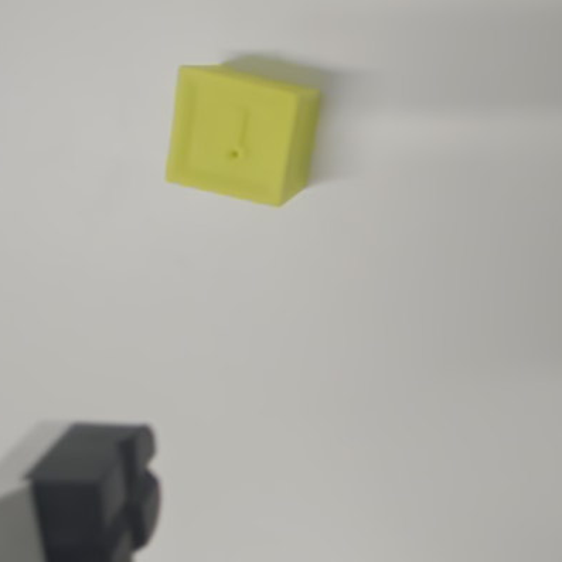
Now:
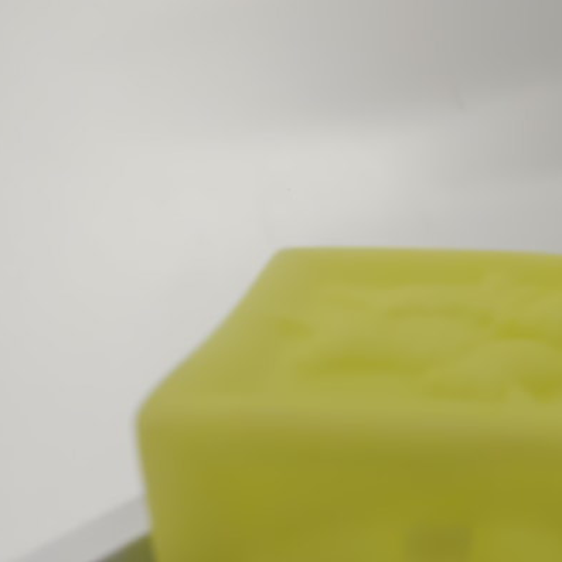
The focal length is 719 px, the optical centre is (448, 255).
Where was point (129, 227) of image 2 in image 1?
[19, 103]
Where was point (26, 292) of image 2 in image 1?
out of view
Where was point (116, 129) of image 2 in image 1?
[23, 28]
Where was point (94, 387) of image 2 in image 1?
out of view
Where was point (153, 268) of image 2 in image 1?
[32, 138]
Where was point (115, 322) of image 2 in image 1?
out of view
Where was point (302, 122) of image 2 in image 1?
[160, 50]
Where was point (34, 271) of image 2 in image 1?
out of view
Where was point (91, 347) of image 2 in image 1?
out of view
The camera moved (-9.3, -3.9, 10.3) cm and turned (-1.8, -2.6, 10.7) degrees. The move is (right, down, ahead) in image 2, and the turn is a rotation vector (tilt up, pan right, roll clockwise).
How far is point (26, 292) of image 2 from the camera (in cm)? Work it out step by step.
In image 1: out of view, so can't triangulate
Depth by eye ≈ 29.3 cm
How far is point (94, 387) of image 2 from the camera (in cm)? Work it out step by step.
In image 1: out of view, so can't triangulate
Depth by eye ≈ 30.4 cm
